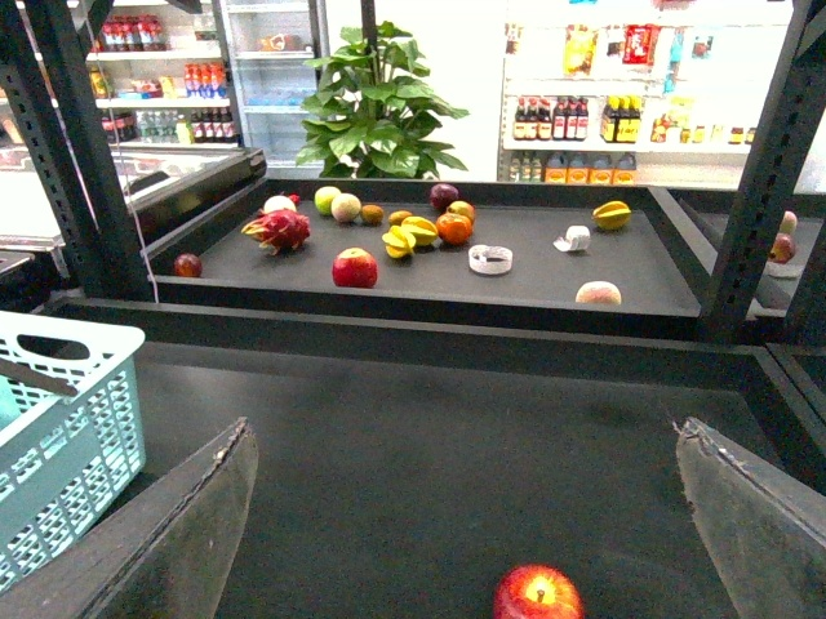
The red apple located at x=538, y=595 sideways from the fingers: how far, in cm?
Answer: 10.3 cm to the right or so.
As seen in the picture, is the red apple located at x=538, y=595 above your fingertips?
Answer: No.
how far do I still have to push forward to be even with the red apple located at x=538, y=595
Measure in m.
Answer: That'd be 0.193 m.
